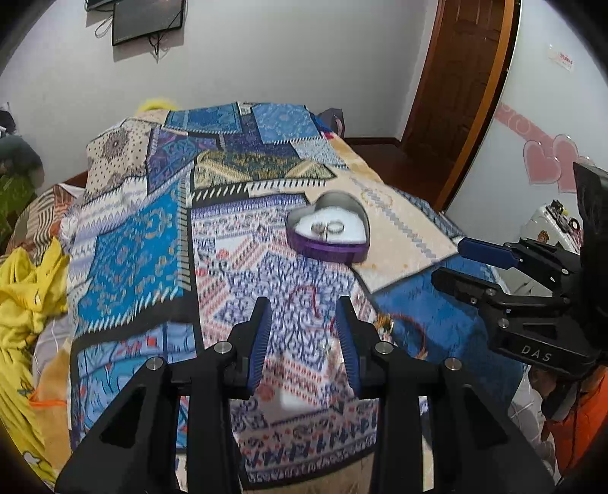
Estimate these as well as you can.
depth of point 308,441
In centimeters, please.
12.1

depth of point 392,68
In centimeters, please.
142.2

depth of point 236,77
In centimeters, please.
108.3

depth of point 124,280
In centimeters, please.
22.8

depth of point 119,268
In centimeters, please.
24.8

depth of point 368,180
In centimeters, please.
40.6

